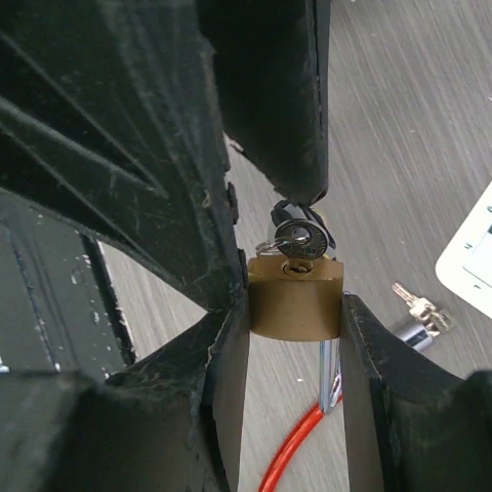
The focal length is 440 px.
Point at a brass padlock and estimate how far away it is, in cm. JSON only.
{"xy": [295, 286], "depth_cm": 13.3}
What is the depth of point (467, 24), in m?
0.39
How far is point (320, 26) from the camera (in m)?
0.11
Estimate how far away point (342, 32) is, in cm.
39.1
